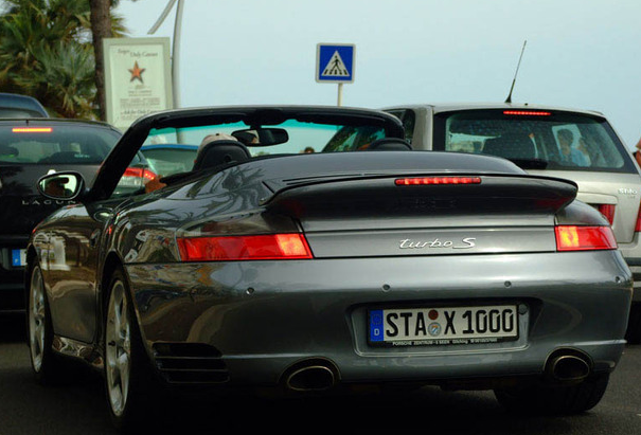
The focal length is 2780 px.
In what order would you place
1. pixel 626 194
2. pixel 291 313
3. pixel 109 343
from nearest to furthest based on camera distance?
pixel 291 313, pixel 109 343, pixel 626 194

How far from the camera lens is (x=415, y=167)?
10979 millimetres

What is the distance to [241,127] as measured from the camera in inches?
499

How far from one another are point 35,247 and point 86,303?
250 centimetres

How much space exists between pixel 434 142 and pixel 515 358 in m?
8.62

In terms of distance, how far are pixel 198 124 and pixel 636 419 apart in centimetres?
238

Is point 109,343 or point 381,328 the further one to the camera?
point 109,343

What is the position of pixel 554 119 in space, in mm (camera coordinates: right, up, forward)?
(1632, 687, 19399)

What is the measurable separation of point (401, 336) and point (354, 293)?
1.06 ft

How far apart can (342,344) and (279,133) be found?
2804 mm

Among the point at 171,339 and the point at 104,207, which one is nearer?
the point at 171,339

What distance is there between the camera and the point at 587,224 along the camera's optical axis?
34.9ft

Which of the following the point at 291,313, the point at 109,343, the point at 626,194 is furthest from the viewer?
the point at 626,194

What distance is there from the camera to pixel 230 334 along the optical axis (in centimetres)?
989

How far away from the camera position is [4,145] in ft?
67.3

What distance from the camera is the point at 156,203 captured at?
11380mm

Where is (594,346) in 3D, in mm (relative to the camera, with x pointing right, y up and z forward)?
(1032, -486, 10471)

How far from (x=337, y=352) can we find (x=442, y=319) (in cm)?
43

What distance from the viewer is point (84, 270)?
42.4ft

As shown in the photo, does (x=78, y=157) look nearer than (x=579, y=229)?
No

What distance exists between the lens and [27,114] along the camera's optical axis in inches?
1662

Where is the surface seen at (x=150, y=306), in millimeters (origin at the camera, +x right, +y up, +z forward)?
(-637, -335, 10459)

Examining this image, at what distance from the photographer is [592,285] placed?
10379 mm
